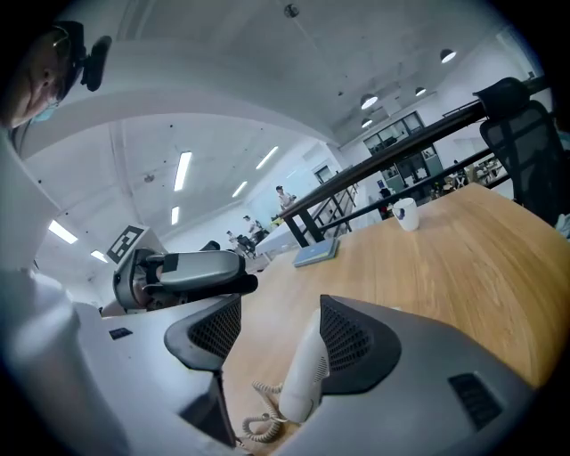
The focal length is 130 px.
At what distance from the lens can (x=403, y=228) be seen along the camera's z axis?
368 millimetres

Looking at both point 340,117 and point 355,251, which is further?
point 340,117

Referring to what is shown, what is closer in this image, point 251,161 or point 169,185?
point 169,185

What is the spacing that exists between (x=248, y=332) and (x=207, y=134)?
11.828ft

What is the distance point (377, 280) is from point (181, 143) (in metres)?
3.645

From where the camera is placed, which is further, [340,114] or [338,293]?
[340,114]

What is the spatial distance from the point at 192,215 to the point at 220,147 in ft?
10.243

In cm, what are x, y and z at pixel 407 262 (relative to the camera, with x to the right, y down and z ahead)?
(31.9, 8.9, 27.0)

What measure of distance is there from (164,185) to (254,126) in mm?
2959

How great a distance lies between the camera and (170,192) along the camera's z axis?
3291 millimetres

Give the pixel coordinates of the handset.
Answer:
(307, 375)

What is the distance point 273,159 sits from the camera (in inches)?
196.14

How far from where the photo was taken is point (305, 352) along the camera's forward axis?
23.0cm

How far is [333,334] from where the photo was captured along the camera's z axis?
0.066 metres

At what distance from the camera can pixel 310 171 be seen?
4.588 meters

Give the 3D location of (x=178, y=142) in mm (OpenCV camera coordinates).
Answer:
(-2199, -1794, 2085)

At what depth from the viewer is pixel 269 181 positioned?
17.322ft

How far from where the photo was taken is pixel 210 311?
0.200ft
